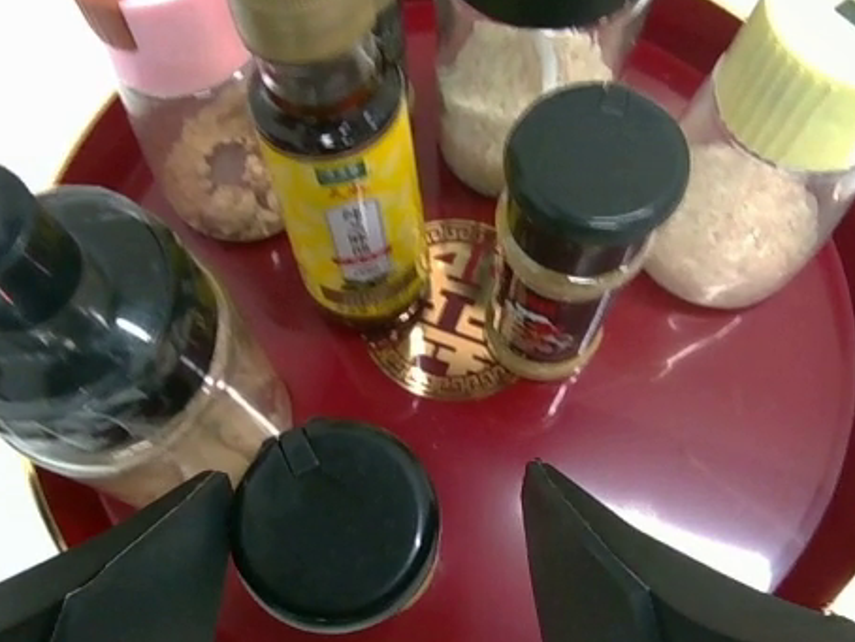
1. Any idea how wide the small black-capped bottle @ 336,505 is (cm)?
3.9
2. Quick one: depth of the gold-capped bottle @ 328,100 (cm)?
15.9
